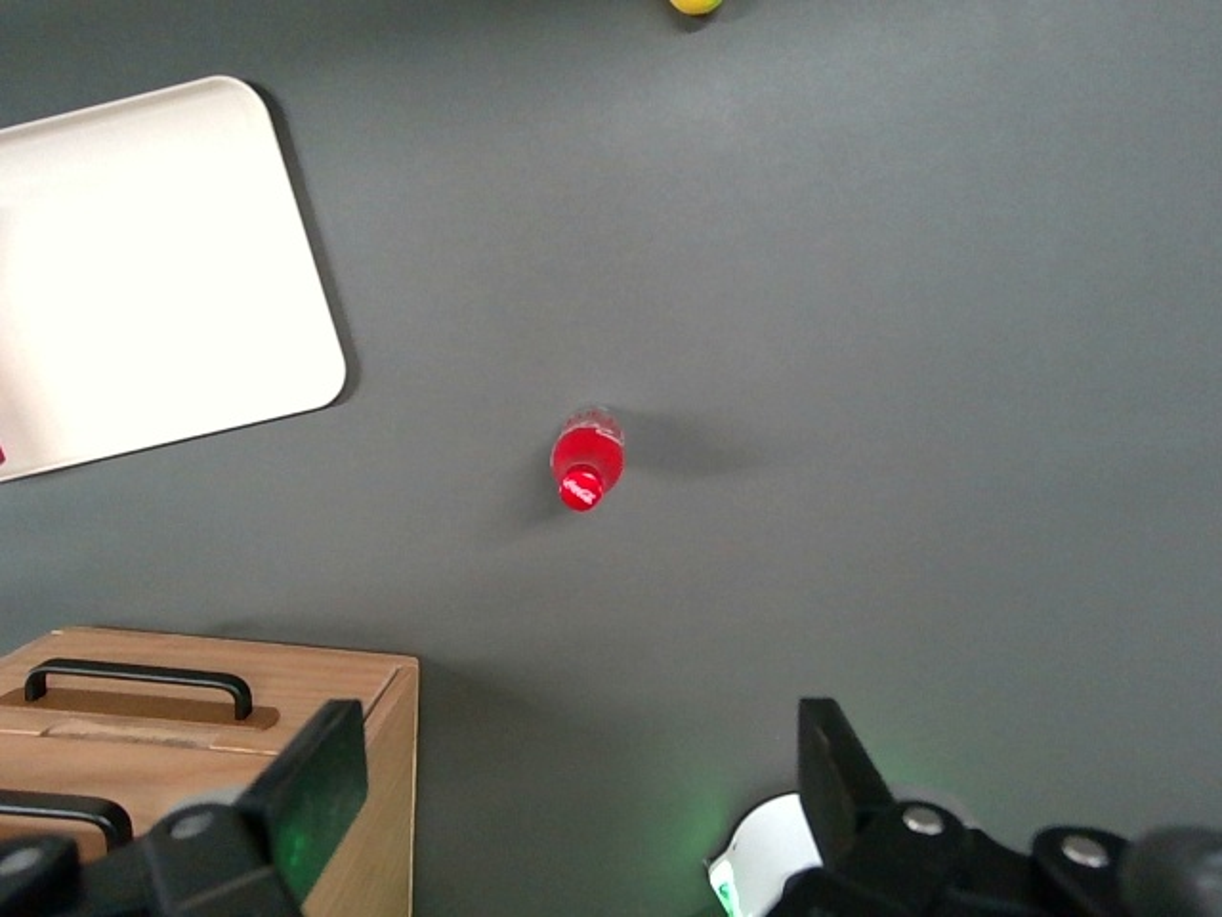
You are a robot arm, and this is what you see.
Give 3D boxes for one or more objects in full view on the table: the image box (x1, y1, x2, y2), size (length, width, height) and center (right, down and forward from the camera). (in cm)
red bottle: [550, 407, 624, 512]; [4.9, 3.8, 16.2]; [-1.6, -0.5, 54.9] cm

